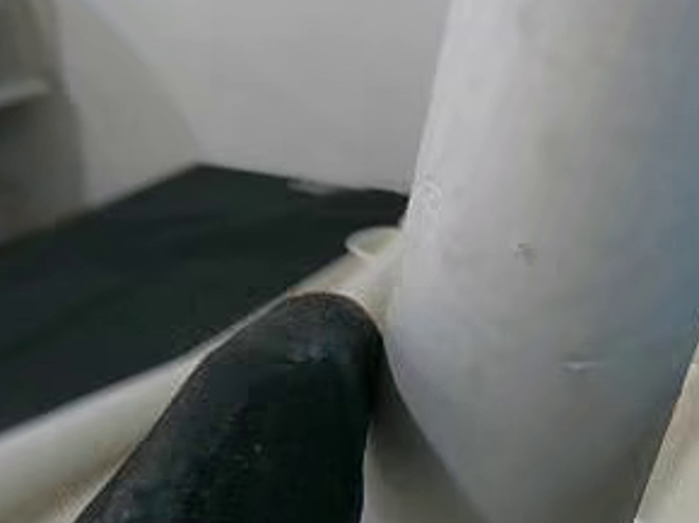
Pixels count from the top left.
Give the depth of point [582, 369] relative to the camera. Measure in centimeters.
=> Estimated at 8.6 cm.
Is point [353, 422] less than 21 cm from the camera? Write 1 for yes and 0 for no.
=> 1
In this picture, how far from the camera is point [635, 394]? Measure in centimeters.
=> It's about 8.8 cm away.
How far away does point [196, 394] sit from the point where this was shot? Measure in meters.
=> Around 0.081 m.
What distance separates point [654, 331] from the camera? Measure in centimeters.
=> Its depth is about 8.5 cm.
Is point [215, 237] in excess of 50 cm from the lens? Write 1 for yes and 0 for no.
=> 1
